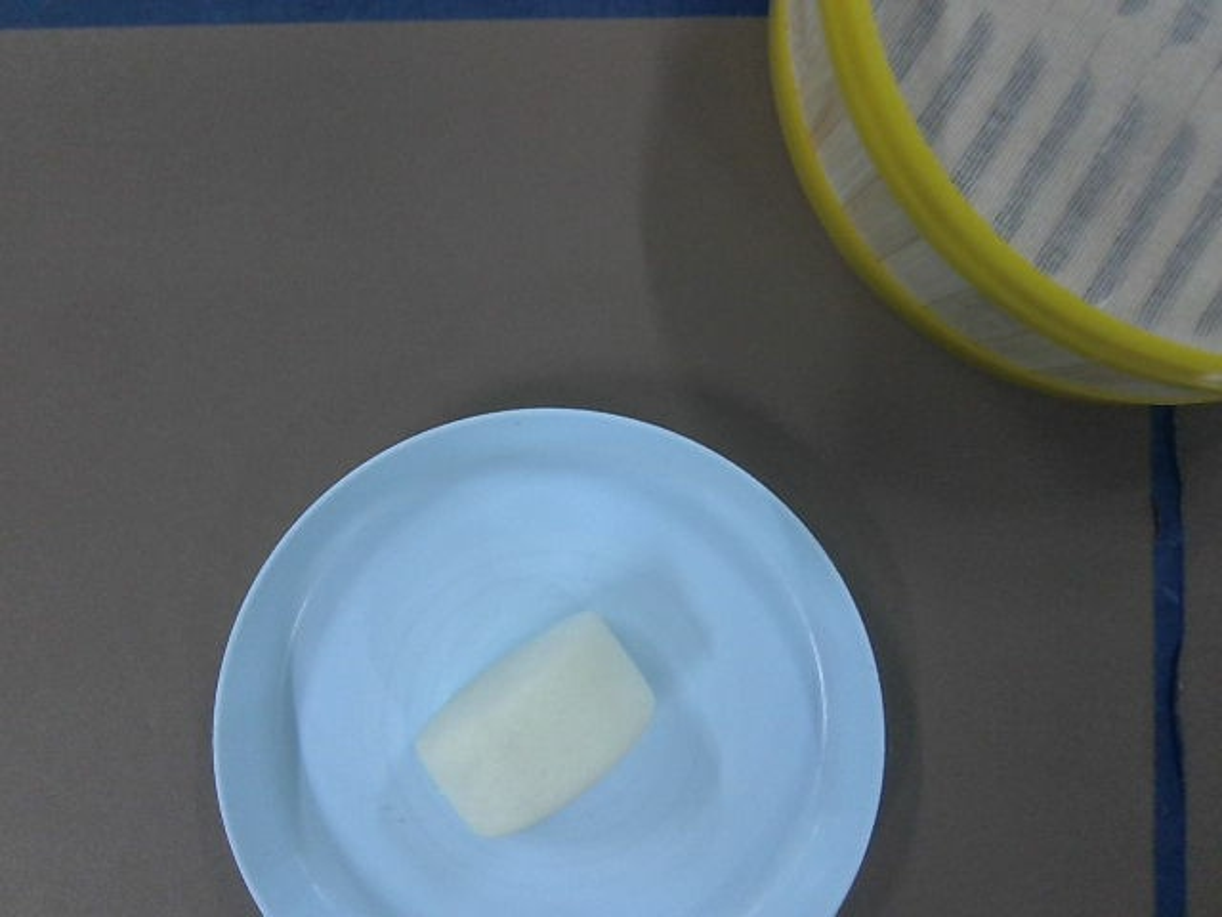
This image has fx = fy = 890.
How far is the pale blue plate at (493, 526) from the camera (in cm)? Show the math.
Actual size ≈ 17.5 cm
Edge pixels: (224, 662), (873, 662)
Size in the image = 873 - 224 = 649 px
Depth = focal length · actual size / size in the image = 890 · 17.5 / 649 = 24.0 cm
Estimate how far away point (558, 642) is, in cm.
24.7
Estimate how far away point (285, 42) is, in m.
0.258
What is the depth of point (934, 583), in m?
0.263
